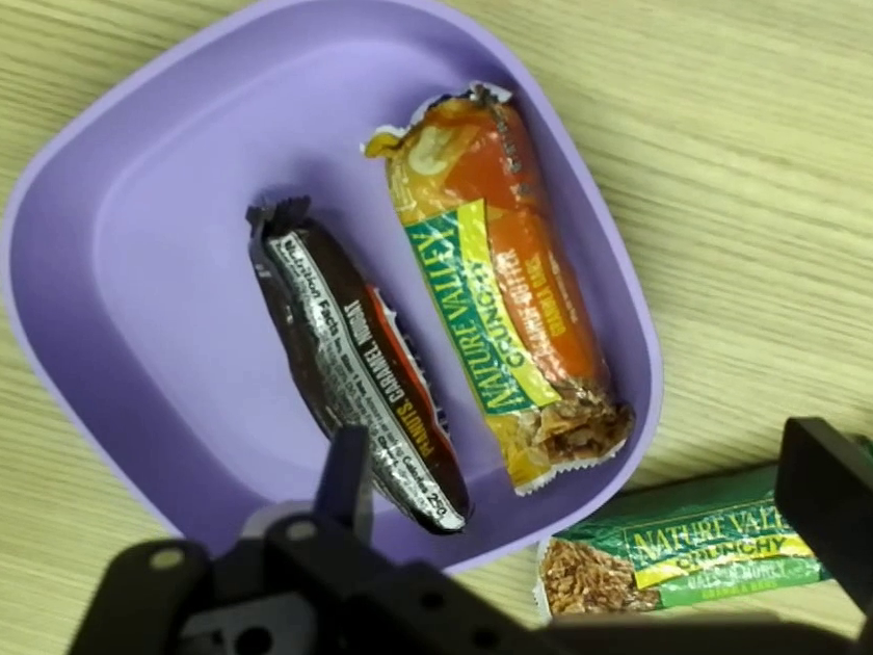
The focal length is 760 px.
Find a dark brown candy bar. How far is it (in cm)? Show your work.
Location: (354, 367)
Edges: (274, 205), (434, 532)
Span in pixels = √((434 - 274)² + (532 - 205)²) = 364 px
Real span ≈ 11.7 cm
Distance = focal length × real span / span in pixels = 760 × 11.7 / 364 = 24.4 cm
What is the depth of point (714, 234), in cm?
23.3
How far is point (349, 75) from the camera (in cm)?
22.1
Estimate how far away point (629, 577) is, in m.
0.27
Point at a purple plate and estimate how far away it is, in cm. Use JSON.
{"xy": [239, 123], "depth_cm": 23.1}
